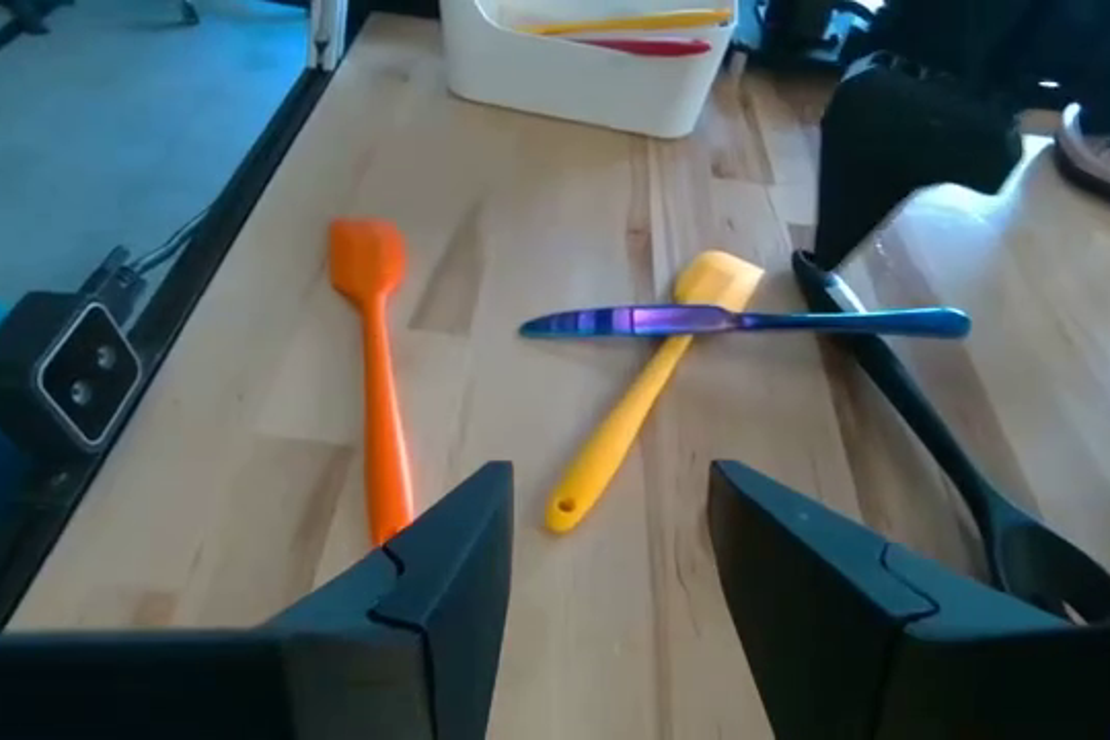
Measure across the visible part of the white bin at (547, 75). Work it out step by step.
Real size: about 18.2 cm
Edges: (449, 68), (718, 68)
Size in the image = 718 - 449 = 269 px
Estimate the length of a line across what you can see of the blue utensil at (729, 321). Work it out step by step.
Real size: about 22.6 cm
Edges: (527, 321), (969, 321)
Size in the image = 969 - 527 = 442 px
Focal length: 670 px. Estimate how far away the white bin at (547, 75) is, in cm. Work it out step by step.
Distance from the camera = focal length * real size / size in the image = 670 * 18.2 / 269 = 45.3 cm
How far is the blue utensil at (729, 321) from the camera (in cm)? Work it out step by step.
Distance from the camera = focal length * real size / size in the image = 670 * 22.6 / 442 = 34.3 cm
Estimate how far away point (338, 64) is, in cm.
48.9
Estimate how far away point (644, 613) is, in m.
0.248
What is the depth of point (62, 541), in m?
0.240
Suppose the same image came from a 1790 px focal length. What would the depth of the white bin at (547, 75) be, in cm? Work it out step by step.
Distance from the camera = focal length * real size / size in the image = 1790 * 18.2 / 269 = 121.1 cm
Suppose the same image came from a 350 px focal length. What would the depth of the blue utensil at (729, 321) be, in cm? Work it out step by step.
Distance from the camera = focal length * real size / size in the image = 350 * 22.6 / 442 = 17.9 cm
